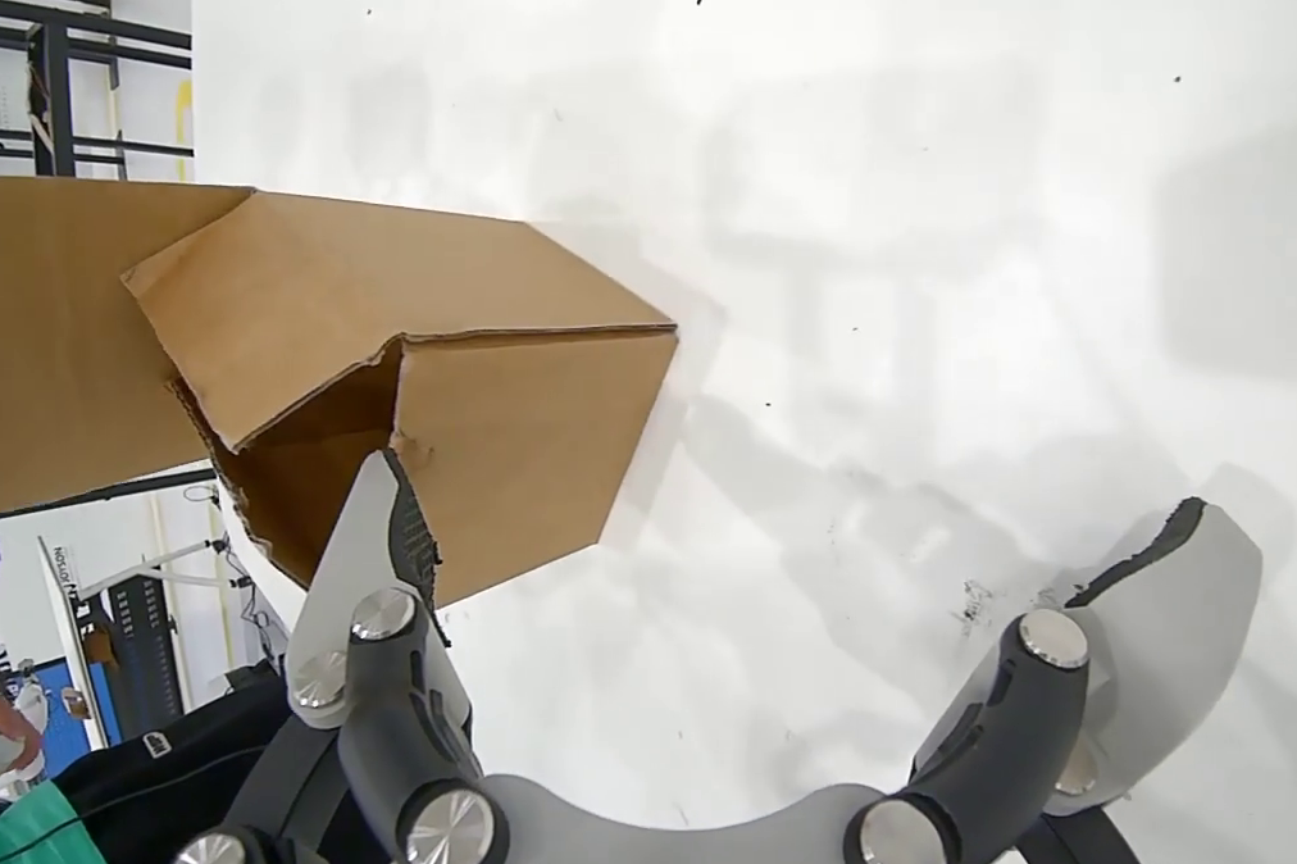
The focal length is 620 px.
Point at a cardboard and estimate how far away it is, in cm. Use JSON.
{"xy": [444, 344], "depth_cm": 12.1}
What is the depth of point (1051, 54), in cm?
10.9
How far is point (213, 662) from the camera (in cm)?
299.3
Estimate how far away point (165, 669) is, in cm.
282.5
